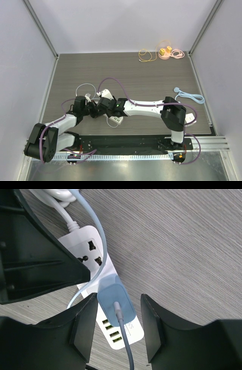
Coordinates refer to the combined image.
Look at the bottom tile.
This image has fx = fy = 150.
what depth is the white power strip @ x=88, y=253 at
It's roughly 16.4 centimeters from the lens.
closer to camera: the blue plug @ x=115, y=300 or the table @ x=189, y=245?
The blue plug, by the look of it.
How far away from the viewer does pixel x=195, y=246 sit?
Roughly 20.6 centimeters from the viewpoint.
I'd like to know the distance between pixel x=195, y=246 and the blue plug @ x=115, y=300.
~14.5 centimeters
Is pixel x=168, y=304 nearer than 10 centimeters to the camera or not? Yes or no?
No
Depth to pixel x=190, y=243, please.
Approximately 20.4 centimeters.
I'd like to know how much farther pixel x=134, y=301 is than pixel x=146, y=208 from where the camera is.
Depth difference is 2.9 centimeters.
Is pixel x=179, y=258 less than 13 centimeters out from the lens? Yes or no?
No
